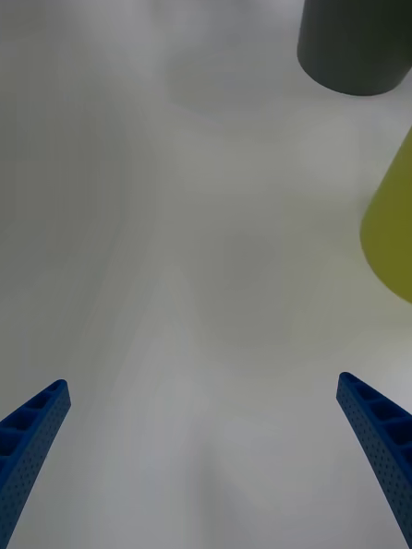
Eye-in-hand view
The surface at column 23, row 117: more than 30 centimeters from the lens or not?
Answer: Yes
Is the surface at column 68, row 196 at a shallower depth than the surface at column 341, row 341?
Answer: No
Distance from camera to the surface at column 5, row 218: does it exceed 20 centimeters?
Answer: Yes
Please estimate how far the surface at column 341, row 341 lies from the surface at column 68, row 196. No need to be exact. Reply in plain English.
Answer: Going straight from the surface at column 341, row 341 to the surface at column 68, row 196 covers 31 centimeters.
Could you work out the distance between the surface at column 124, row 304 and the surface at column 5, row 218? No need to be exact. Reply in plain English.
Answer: The surface at column 124, row 304 and the surface at column 5, row 218 sit about 16 centimeters from each other.
